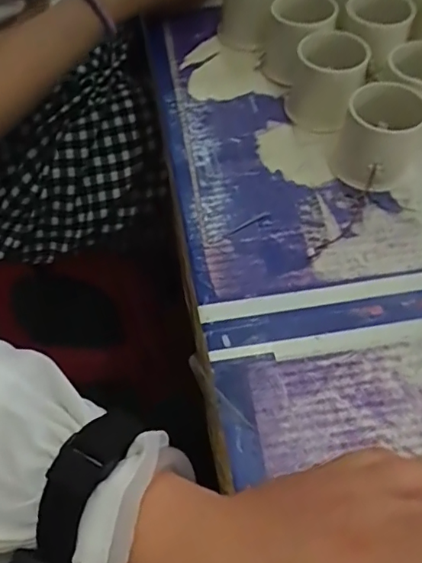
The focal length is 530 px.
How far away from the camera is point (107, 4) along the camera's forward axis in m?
0.417

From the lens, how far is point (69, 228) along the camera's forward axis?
1.892ft

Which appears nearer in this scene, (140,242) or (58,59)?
(58,59)

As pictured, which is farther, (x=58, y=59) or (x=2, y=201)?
(x=2, y=201)

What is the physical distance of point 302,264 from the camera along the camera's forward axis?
1.115 feet

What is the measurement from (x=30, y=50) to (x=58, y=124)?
111 millimetres

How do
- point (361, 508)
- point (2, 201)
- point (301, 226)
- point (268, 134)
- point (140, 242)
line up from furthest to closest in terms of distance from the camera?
point (140, 242) > point (2, 201) > point (268, 134) > point (301, 226) > point (361, 508)

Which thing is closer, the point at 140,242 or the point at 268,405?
the point at 268,405

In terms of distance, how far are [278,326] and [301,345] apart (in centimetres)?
1.8

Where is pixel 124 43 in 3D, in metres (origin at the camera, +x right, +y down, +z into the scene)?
(-0.106, -0.290, 0.647)

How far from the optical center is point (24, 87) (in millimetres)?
475

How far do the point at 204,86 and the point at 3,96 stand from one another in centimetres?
18.2

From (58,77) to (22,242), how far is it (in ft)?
0.584

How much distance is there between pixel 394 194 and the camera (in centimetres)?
37.2

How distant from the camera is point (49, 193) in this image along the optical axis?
54.7 centimetres

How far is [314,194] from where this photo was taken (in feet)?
1.232

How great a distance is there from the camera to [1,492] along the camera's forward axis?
0.231 m

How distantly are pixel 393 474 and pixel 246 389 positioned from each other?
9.0 cm

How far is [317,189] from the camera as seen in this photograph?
37.7 centimetres

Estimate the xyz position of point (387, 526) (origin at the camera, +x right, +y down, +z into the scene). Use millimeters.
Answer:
(66, 92, 197)

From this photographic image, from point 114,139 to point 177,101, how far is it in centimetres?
15.0

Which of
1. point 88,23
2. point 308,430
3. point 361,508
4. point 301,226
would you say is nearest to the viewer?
point 361,508

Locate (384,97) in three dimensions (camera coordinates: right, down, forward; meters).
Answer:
(0.118, -0.126, 0.369)
